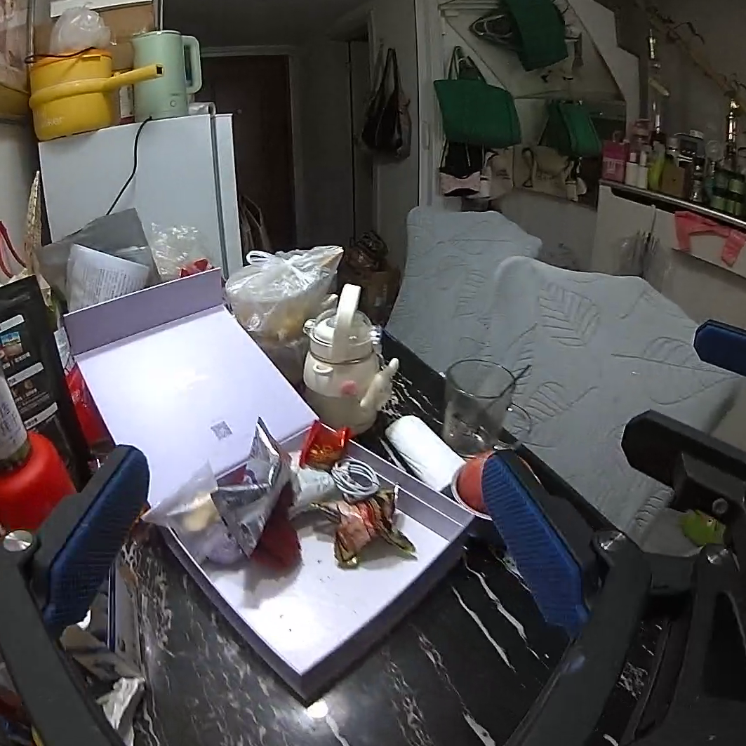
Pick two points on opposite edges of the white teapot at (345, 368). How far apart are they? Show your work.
Real size ≈ 15.2 cm
Endpoints: (318, 317), (374, 421)
Apparent size = √((374 - 318)² + (421 - 317)²) = 118 px
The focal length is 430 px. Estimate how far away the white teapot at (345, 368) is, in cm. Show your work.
Distance from the camera = focal length · real size / apparent size = 430 · 15.2 / 118 = 55.4 cm
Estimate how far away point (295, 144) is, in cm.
378.7
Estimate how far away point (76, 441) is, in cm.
43.3
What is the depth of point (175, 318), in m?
0.555
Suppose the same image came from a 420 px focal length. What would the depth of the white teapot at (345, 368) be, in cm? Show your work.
Distance from the camera = focal length · real size / apparent size = 420 · 15.2 / 118 = 54.1 cm
